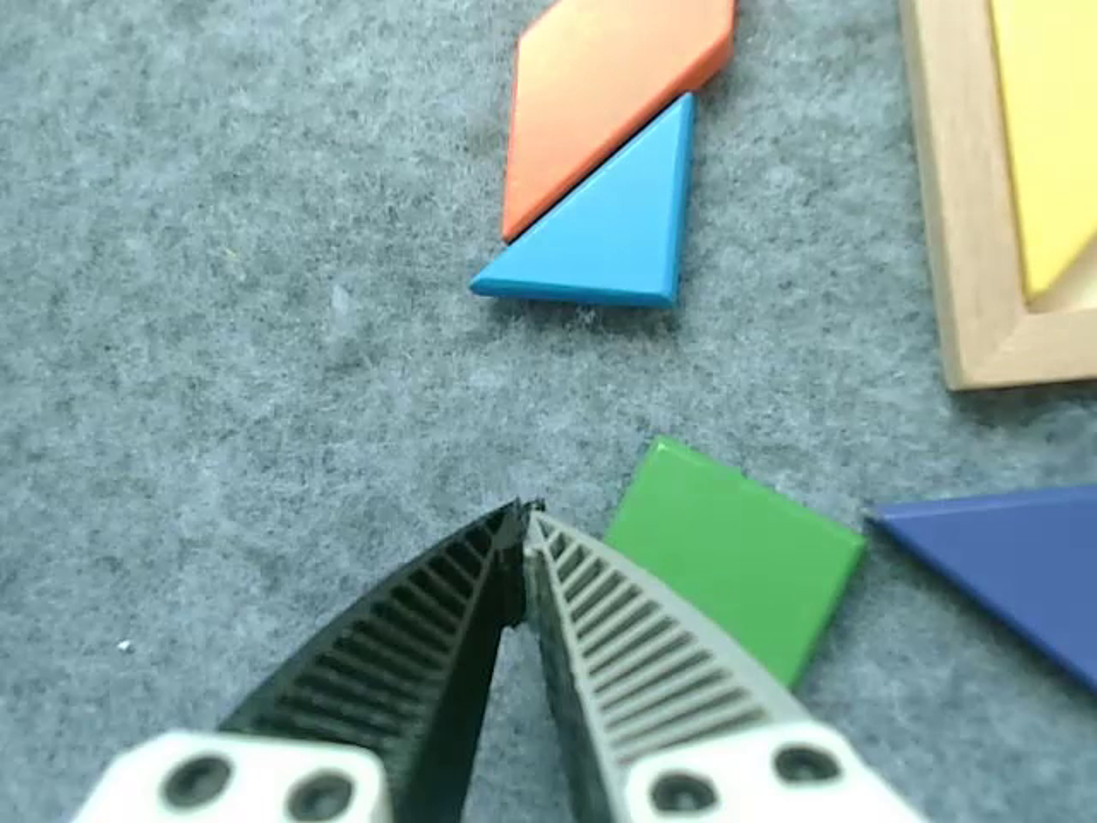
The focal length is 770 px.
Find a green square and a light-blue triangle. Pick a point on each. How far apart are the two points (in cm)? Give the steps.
Green square: at (737, 556), depth ≈ 11.9 cm
Light-blue triangle: at (609, 232), depth ≈ 12.5 cm
Offset in the image plane ≈ 5.5 cm
Depth offset = 12.5 − 11.9 = 0.6 cm
Total distance = √(offset in the image plane² + depth offset²) = √(5.5² + 0.6²) = 5.5 cm
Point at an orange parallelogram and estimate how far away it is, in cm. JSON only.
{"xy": [609, 95], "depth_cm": 12.6}
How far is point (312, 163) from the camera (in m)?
0.143
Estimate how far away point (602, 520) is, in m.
0.132
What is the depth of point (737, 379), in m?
0.129
